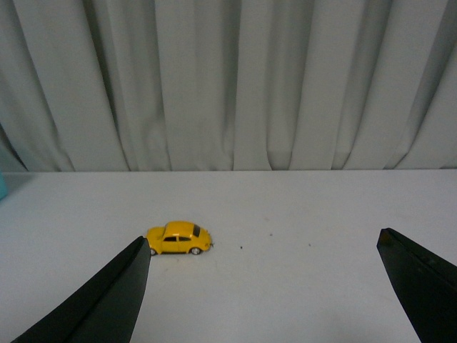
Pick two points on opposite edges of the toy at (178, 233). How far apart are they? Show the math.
Physical span ≈ 4.7 cm
Edge pixels: (178, 221), (179, 252)
Span in the image = √((179 − 178)² + (252 − 221)²) = 31 px
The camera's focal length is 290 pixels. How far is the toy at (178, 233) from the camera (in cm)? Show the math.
Distance = focal length × physical span / span in the image = 290 × 4.7 / 31 = 44.0 cm
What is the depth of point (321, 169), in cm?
66.5
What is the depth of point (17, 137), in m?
0.642
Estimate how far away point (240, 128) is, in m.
0.616
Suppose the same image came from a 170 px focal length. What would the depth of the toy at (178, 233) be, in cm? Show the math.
Distance = focal length × physical span / span in the image = 170 × 4.7 / 31 = 25.8 cm
